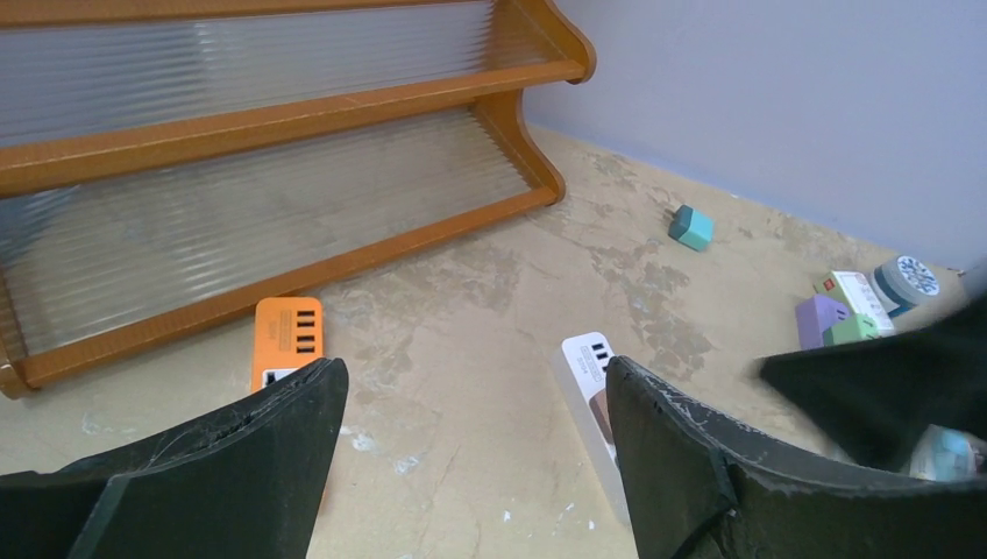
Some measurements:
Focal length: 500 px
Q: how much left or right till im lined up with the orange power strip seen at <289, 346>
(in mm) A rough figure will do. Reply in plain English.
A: From here, 151mm to the left.
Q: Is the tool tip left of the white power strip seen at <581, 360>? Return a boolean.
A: True
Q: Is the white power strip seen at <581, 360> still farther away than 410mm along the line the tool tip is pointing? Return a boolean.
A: False
